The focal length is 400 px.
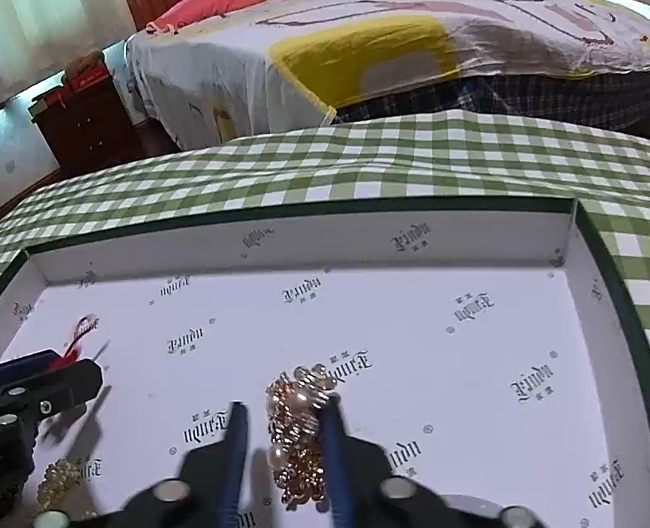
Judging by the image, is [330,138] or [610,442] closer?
[610,442]

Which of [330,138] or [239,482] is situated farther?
[330,138]

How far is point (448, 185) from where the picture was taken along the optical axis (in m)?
0.211

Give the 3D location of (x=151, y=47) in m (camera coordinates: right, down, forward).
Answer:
(-0.532, -0.727, 1.079)

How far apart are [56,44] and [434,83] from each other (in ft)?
7.094

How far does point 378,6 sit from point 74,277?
22.66 inches

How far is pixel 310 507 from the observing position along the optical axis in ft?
0.357

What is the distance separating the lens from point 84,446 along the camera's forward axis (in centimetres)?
13.6

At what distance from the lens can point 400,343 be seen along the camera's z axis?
15.1cm

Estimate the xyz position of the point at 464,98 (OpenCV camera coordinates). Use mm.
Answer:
(171, -203, 435)

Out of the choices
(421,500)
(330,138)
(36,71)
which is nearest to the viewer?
(421,500)

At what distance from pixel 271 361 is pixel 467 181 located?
0.145 m

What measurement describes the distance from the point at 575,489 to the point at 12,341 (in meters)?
0.306

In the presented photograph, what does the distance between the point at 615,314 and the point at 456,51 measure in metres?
0.400

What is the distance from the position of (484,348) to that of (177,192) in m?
0.242

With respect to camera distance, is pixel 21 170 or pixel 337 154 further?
pixel 21 170

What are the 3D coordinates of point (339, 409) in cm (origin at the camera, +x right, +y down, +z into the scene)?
(0.5, 4.1, 10.9)

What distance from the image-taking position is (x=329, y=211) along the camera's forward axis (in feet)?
0.574

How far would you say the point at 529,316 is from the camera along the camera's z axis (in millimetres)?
149

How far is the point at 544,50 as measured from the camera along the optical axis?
47.2 centimetres

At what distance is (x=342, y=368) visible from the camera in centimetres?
14.7

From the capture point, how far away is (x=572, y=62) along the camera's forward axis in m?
0.503

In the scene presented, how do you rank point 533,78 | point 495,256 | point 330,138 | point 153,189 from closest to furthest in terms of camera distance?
1. point 495,256
2. point 153,189
3. point 330,138
4. point 533,78
